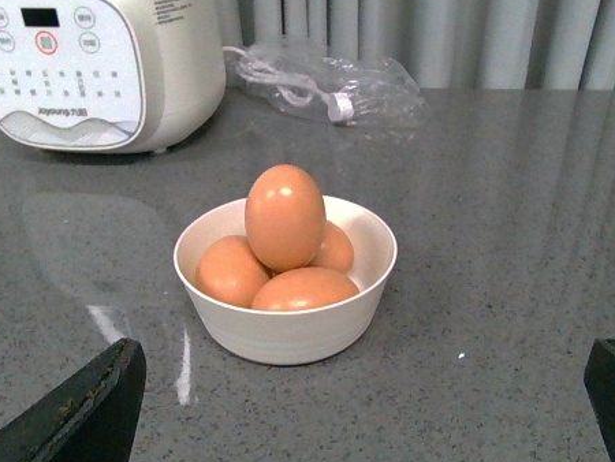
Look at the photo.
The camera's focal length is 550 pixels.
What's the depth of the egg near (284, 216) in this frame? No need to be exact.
Estimated at 27 centimetres.
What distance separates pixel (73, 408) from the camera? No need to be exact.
Approximately 8 centimetres.
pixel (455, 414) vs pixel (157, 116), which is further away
Pixel (157, 116) is the more distant one.
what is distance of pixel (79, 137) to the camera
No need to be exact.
Approximately 48 centimetres.
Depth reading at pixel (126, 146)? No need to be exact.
49 centimetres.
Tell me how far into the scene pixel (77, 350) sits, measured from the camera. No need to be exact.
Roughly 29 centimetres from the viewpoint.
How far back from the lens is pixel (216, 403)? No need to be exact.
26 centimetres or so.
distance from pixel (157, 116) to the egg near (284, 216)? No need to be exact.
About 26 centimetres, straight-line.
